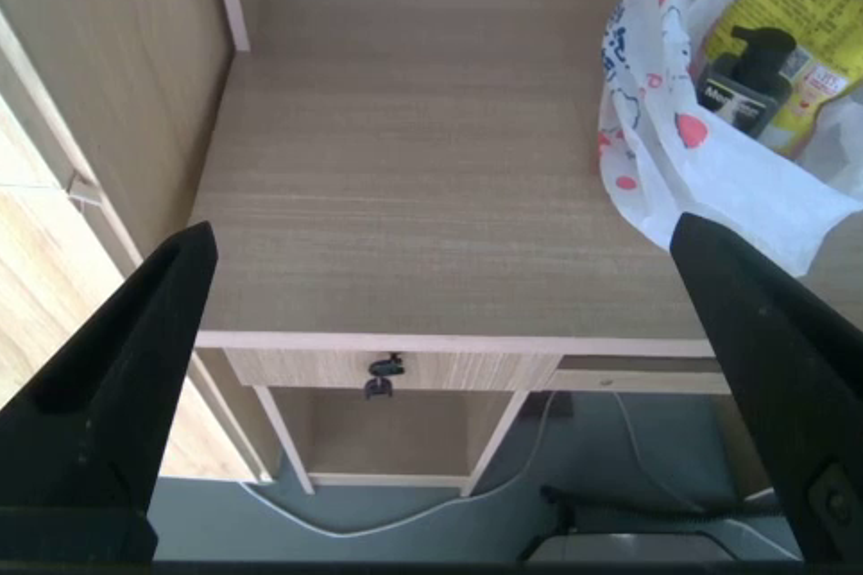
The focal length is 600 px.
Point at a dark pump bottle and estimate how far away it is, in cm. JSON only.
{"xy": [742, 85], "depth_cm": 44.7}
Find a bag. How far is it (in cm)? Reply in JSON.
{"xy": [683, 163], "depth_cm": 43.7}
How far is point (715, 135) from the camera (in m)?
0.41
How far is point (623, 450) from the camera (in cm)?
106.7
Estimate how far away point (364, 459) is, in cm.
94.2
